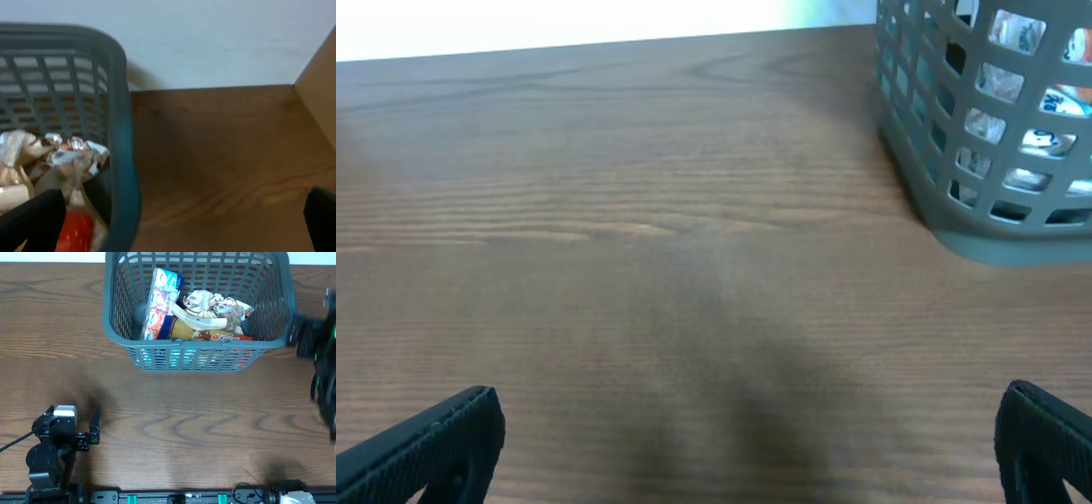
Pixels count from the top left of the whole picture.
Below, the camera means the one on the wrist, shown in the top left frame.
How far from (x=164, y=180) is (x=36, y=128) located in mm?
256

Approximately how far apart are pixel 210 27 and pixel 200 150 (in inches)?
11.19

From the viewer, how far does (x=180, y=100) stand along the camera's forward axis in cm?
62.8

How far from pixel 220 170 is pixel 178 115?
0.177m

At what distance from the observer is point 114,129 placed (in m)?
0.214

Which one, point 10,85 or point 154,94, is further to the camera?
point 154,94

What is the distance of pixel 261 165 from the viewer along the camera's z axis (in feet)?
1.732

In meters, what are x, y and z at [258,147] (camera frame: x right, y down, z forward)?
(0.230, 0.054, 0.558)

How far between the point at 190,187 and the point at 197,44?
33.3cm

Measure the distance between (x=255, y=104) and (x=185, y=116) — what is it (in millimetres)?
219

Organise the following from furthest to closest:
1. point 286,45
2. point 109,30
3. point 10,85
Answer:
1. point 286,45
2. point 109,30
3. point 10,85

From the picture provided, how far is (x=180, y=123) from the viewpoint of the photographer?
0.579m

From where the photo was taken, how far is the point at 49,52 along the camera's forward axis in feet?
0.990

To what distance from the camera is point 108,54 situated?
0.288 metres

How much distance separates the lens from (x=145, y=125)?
1.856 feet

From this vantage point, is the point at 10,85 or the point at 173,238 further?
the point at 173,238

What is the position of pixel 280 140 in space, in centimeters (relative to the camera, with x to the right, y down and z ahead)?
(29.7, 4.0, 57.7)

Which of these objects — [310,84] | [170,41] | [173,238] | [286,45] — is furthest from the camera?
[310,84]

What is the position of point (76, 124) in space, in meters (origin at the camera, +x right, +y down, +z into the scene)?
(-0.157, -0.002, 0.406)

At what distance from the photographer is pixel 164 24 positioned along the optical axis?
1.590ft

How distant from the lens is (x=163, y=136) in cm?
55.0

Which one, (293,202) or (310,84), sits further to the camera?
(310,84)

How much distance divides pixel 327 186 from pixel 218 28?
45.2 centimetres
